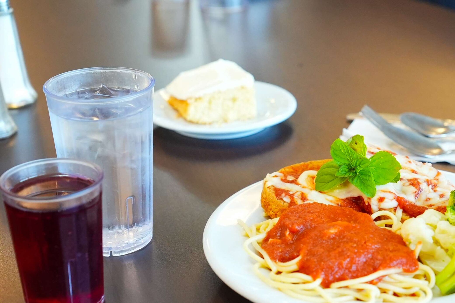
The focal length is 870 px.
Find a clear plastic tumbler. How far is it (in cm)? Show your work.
Location: (110, 143)
Endpoints: (90, 69), (139, 248)
Size in pixels = sqrt((139 - 90)^2 + (248 - 69)^2) = 186 px
Actual size: about 13.4 cm
Depth = focal length * actual size / size in pixels = 870 * 13.4 / 186 = 62.7 cm
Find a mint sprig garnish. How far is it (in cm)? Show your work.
Location: (358, 167)
Endpoints: (321, 167), (400, 167)
Size in pixels = 400 - 321 = 79 px
Actual size: about 6.1 cm
Depth = focal length * actual size / size in pixels = 870 * 6.1 / 79 = 67.2 cm
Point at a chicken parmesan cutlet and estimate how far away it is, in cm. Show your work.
Location: (387, 195)
Endpoints: (262, 190), (454, 187)
Size in pixels = sqrt((454 - 262)^2 + (190 - 187)^2) = 192 px
Actual size: about 14.9 cm
Depth = focal length * actual size / size in pixels = 870 * 14.9 / 192 = 67.5 cm
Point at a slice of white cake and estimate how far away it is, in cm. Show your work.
Location: (213, 94)
Endpoints: (167, 94), (253, 92)
Size in pixels = sqrt((253 - 167)^2 + (94 - 92)^2) = 86 px
Actual size: about 8.8 cm
Depth = focal length * actual size / size in pixels = 870 * 8.8 / 86 = 89.0 cm
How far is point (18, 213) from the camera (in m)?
0.539
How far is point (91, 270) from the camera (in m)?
0.567
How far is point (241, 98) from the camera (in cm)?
88.6
